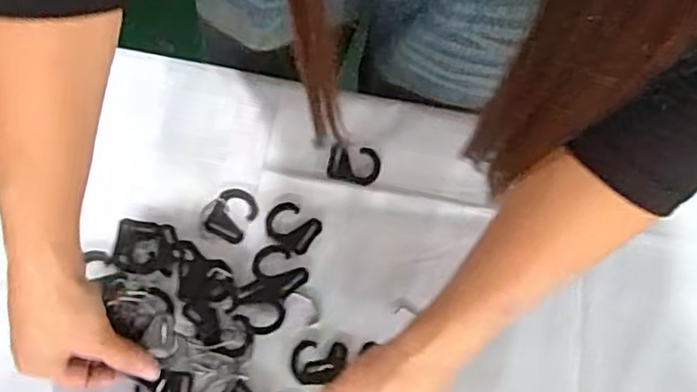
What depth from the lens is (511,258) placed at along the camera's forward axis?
315mm

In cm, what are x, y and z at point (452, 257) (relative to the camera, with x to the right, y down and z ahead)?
(8.4, 5.2, 52.0)

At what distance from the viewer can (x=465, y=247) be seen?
1.729ft

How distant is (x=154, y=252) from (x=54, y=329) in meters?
0.156

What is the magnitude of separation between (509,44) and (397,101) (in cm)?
11.5

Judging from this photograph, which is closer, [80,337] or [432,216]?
[80,337]

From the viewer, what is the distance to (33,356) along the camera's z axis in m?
0.361

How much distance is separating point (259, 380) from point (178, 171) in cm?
18.4

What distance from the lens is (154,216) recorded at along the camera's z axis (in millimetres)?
508

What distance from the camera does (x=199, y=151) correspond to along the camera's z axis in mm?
533

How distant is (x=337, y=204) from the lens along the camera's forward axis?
53.2 cm

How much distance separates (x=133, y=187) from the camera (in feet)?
1.676

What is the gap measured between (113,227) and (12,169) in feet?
0.606

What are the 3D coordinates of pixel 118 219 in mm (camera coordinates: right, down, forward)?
(-185, 20, 500)

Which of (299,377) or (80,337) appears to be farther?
(299,377)

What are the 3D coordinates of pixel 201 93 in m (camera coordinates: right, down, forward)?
(-0.128, -0.086, 0.553)

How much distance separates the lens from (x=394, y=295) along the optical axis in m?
0.507

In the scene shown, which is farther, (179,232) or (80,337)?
(179,232)

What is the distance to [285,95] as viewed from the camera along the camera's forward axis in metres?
0.576

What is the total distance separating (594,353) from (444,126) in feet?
0.741

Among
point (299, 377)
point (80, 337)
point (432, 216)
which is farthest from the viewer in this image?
point (432, 216)

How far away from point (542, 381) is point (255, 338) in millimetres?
228

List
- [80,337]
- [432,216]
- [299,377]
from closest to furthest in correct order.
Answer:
[80,337]
[299,377]
[432,216]
